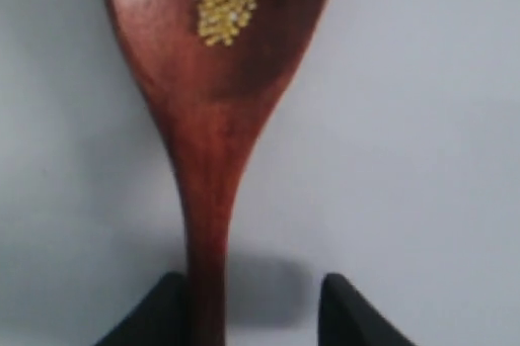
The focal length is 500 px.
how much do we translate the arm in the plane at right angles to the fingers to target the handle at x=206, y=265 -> The offset is 10 mm left and 20 mm up.
